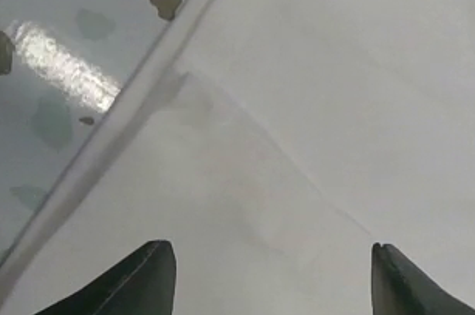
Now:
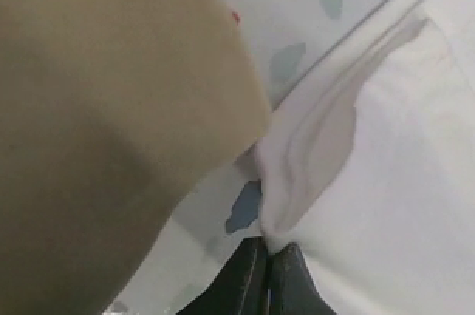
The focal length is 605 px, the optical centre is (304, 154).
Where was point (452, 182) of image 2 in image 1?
[220, 307]
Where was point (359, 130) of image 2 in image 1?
hidden
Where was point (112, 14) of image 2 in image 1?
out of view
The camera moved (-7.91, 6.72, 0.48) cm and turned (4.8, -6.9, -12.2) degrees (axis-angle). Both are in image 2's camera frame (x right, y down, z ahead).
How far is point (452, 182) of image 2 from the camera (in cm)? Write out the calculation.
In image 1: (220, 307)
Lens distortion: small
With the camera's turn undone = (220, 307) rotated by (-4.8, 6.9, 12.2) degrees = (256, 346)
Shift in x = 256 - 452 = -196 px
Pixels from centre = 256 - 304 = -48 px
Depth = (focal length * move right - pixels from centre * move ahead) / shift = (605 * (-7.91) - (-48) * 0.48) / (-196) = (-4785.55 - (-23.04)) / (-196) = -4762.51 / (-196) = 24.3 cm
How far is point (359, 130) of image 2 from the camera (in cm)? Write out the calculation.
In image 1: hidden, so can't triangulate
Depth by eye: about 21.8 cm
